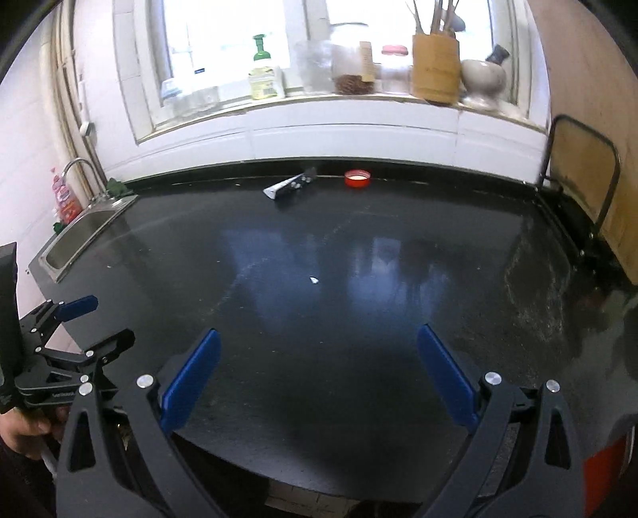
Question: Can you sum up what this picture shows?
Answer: It shows a dark, glossy kitchen counter beneath a window, with a small sink on the left and blue-padded gripper jaws in the foreground.

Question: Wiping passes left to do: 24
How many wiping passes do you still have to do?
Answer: 24 passes

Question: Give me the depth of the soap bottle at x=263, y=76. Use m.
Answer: 0.412

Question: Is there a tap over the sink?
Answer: Yes, a curved one.

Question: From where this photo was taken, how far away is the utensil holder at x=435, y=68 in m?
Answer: 0.294

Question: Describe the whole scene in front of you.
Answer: You are facing a dark, shiny counter that is mostly bare apart from a tube and a small red lid near the back. A sink with a curved tap is on the left, and a black metal rack stands on the right. Bottles, jars, a wooden holder and a mortar and pestle line the white-tiled window ledge.

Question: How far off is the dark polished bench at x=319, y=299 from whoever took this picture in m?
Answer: 0.270

